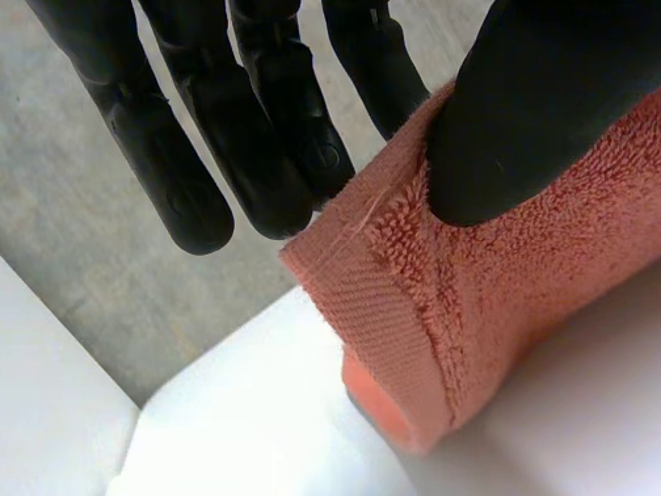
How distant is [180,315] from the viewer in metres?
0.623

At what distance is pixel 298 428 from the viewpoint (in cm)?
37.9

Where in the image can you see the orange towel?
(496, 278)

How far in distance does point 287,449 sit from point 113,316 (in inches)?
13.28

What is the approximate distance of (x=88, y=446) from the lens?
47.0 cm

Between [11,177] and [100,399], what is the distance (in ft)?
0.852

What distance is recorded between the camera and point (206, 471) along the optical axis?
0.398 m

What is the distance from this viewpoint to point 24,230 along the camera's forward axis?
22.56 inches

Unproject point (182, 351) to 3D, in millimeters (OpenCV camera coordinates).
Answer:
(-180, 126, 631)

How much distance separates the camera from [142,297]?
61.1 centimetres

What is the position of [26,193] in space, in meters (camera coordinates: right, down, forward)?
(-0.334, -0.060, 0.567)

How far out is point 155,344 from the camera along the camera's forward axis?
2.045ft

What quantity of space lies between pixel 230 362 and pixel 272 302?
4.10 inches

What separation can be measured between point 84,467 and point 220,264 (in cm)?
25.7

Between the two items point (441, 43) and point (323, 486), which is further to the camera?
point (441, 43)

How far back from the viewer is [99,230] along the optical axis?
0.589 meters
